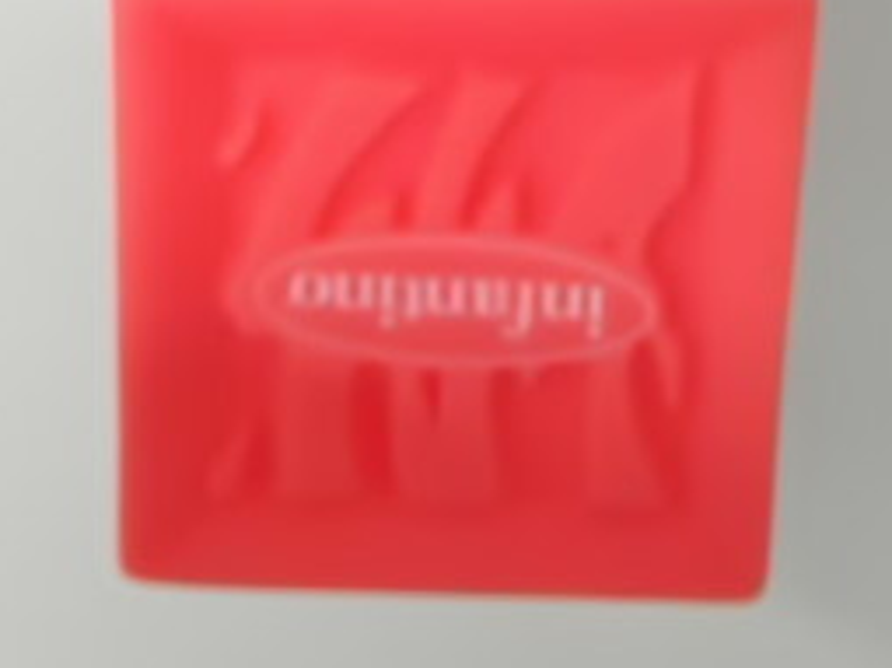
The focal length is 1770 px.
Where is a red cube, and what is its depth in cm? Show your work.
Position in the image: (466, 106)
Endpoints: (120, 210), (791, 231)
Size in pixels = sqrt((791 - 120)^2 + (231 - 210)^2) = 671 px
Real size ≈ 5.3 cm
Depth = focal length * real size / size in pixels = 1770 * 5.3 / 671 = 14.0 cm
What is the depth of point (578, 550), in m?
0.144
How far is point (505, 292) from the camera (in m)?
0.139
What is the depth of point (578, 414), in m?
0.142
